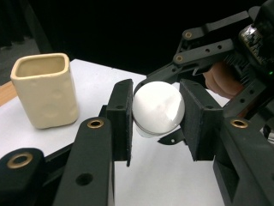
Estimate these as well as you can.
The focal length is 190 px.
> Next: overall length of the cup at (43, 90). (Unit: inches) Leave out the unit.
4.9
> Estimate the distance from the camera to the cup at (43, 90). (Unit: inches) Leave out the unit.
11.0
